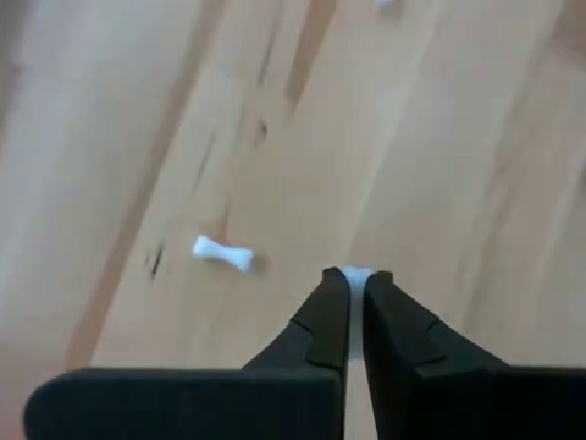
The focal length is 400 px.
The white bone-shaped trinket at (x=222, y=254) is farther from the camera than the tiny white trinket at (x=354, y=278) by 0.070m.
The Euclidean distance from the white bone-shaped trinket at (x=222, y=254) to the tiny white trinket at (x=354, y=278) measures 0.082m.
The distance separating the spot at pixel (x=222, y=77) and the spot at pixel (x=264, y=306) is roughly 0.096m.
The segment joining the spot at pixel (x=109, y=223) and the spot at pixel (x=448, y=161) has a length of 0.145m.
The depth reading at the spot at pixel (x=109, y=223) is 0.166m.
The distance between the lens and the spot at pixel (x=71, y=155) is 0.165m.
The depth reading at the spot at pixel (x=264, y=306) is 0.169m.
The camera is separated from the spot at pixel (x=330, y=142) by 0.166m.
